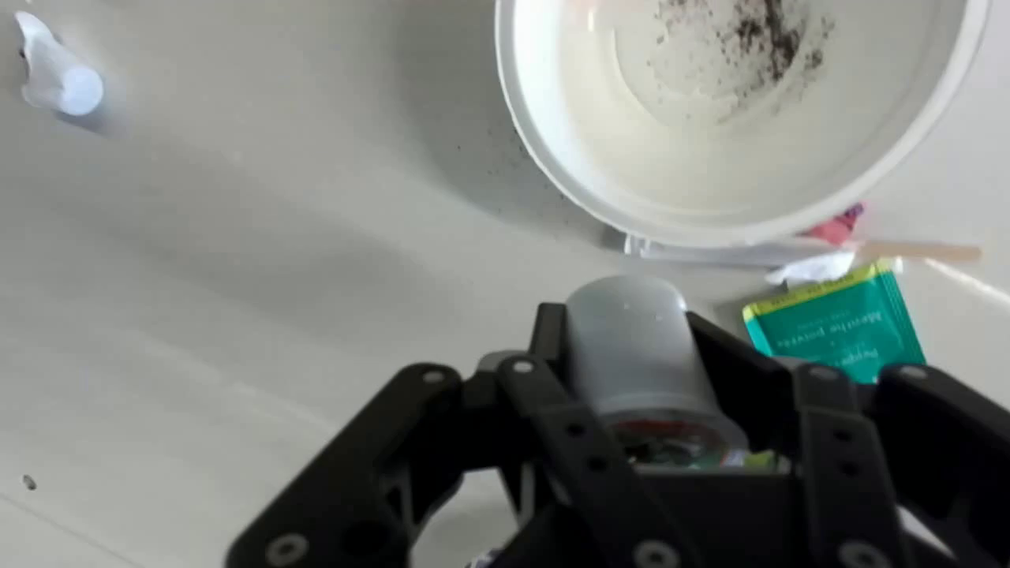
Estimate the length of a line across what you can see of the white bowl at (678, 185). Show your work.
Real size ≈ 14.0 cm
Opposite edges: (514, 124), (933, 124)
Apparent size = 933 − 514 = 419 px
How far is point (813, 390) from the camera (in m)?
0.116
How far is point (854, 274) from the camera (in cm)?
25.0
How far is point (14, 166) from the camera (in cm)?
34.5
